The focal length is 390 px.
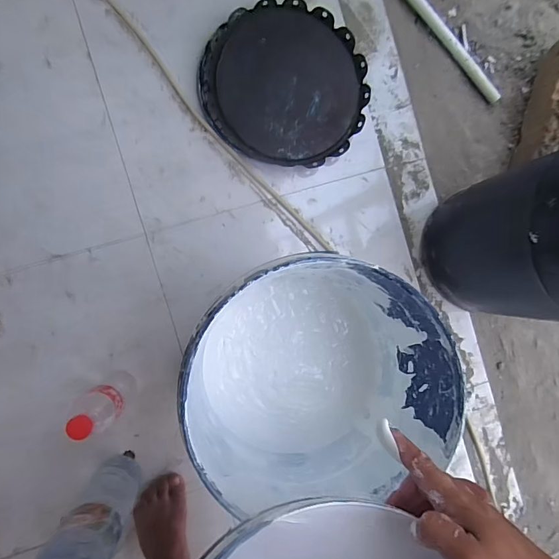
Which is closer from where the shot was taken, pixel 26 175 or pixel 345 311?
pixel 345 311

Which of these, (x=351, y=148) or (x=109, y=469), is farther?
(x=351, y=148)

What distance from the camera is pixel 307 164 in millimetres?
757

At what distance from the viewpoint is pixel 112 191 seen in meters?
0.719

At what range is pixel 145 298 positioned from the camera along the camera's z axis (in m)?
0.725

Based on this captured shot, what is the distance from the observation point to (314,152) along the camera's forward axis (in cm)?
75.5

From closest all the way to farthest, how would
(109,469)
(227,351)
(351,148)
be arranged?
(227,351), (109,469), (351,148)

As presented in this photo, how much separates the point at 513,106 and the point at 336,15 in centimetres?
42.5

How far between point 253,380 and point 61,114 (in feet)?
1.939

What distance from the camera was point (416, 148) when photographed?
32.66 inches

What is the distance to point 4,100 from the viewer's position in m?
0.689

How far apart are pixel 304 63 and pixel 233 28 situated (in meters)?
0.140

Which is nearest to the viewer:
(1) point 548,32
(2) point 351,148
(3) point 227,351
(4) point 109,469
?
(3) point 227,351

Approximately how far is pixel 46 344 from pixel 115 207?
277 mm

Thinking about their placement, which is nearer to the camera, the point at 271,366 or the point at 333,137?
the point at 271,366

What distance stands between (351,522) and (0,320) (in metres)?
0.682

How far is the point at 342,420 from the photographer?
59.4cm

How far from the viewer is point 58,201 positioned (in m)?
0.707

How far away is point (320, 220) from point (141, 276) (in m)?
0.362

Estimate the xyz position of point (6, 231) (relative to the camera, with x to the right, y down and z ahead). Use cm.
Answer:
(-49.1, -8.6, 69.0)

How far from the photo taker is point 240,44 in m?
0.710

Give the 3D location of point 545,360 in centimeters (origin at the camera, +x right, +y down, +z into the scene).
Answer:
(56.9, 17.5, 85.2)

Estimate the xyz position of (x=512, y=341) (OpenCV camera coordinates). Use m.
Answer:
(0.495, 0.134, 0.845)
